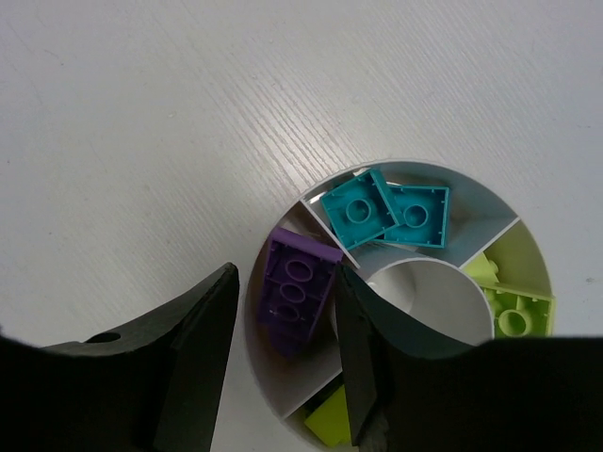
How far into the scene is point (360, 343), counting from the camera?
Answer:
91 mm
From this vantage point, how far off is the purple brick at (297, 293)?
Answer:
163 mm
Tell me the distance between the camera and the dish at (284, 396).
Answer:
177 mm
Any idea how far the purple brick at (297, 293) is from point (89, 201)?
Answer:
182 mm
Tell me how far it is between the dish at (284, 396) and point (30, 313).
Answer:
202 mm
Next: point (362, 201) or point (89, 201), which is closer to the camera?
Answer:
Point (362, 201)
